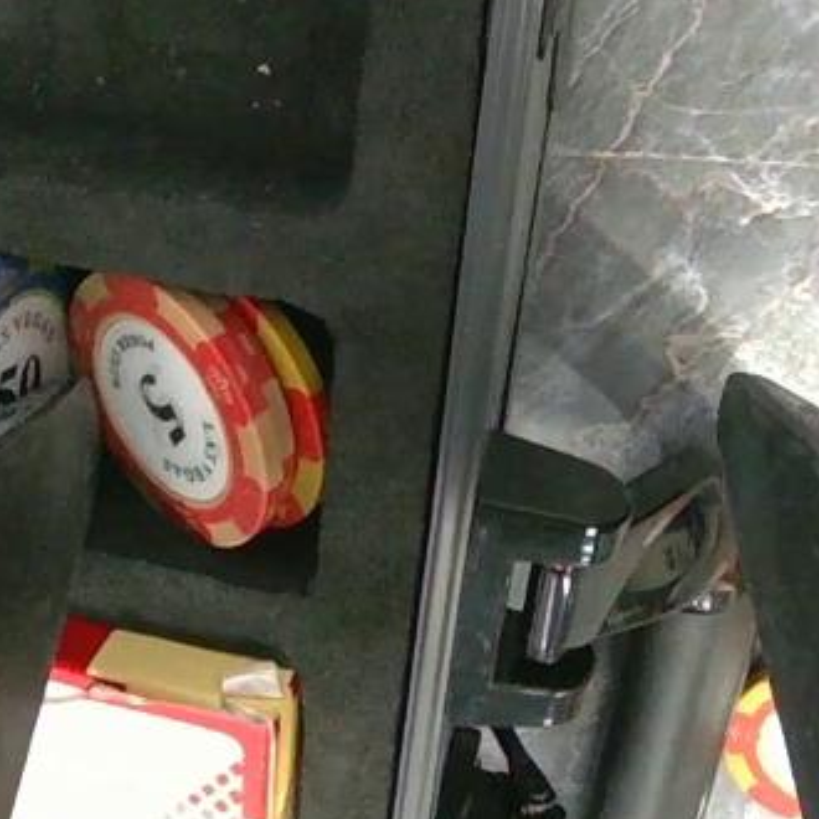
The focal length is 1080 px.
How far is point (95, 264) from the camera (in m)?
0.125
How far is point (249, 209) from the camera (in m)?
0.119
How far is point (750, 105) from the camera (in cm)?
16.0
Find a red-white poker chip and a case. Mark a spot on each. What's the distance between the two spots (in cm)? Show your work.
Red-white poker chip: at (174, 366), depth ≈ 12.9 cm
Case: at (137, 26), depth ≈ 13.8 cm
Difference in the image plane ≈ 4.3 cm
Depth difference = 13.8 - 12.9 = 0.9 cm
Straight-line distance = √(difference in the image plane² + depth difference²) = √(4.3² + 0.9²) = 4.4 cm
